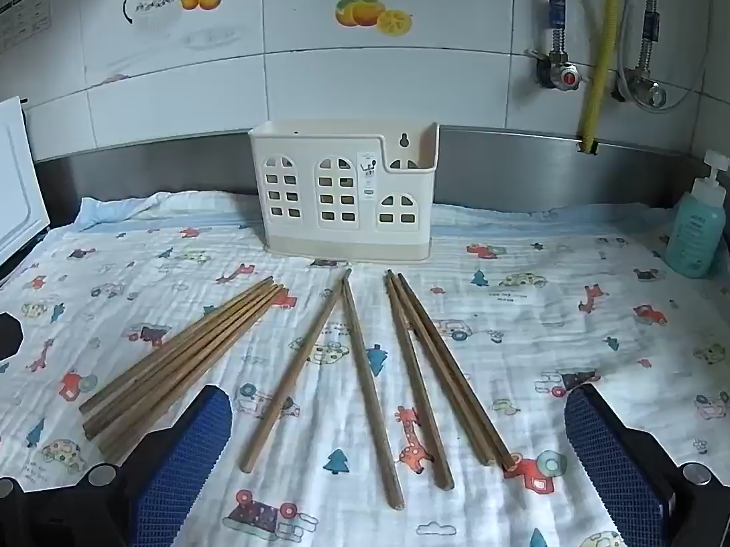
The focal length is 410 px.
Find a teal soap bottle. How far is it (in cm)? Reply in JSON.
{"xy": [702, 218], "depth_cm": 39.6}
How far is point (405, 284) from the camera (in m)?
0.410
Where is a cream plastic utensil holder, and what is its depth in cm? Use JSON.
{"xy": [341, 187], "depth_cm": 40.9}
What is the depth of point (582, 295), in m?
0.397
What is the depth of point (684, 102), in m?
0.487
